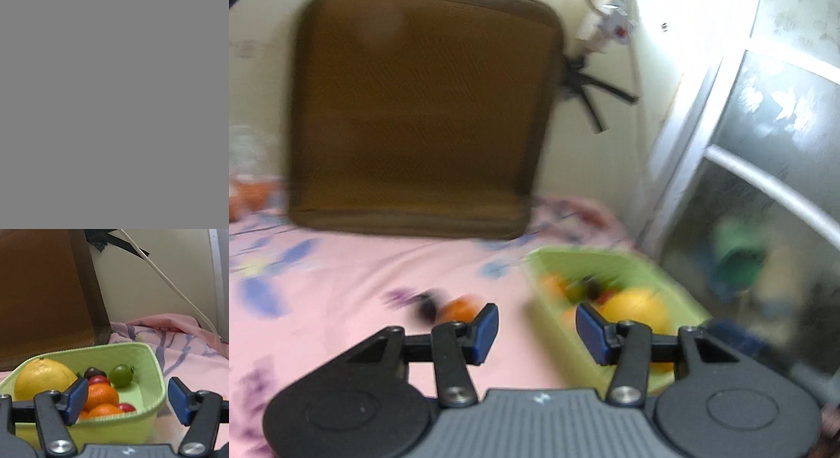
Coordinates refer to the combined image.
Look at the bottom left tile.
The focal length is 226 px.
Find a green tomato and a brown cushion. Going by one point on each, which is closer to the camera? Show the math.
Green tomato: pixel (121, 375), depth ≈ 28.7 cm
Brown cushion: pixel (26, 285), depth ≈ 46.9 cm
Comparison: 28.7 < 46.9
Closer: green tomato
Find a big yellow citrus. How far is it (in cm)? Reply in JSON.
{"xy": [43, 378], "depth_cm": 18.5}
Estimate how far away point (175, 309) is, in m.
0.508
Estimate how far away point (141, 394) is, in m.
0.268
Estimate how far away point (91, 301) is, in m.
0.480
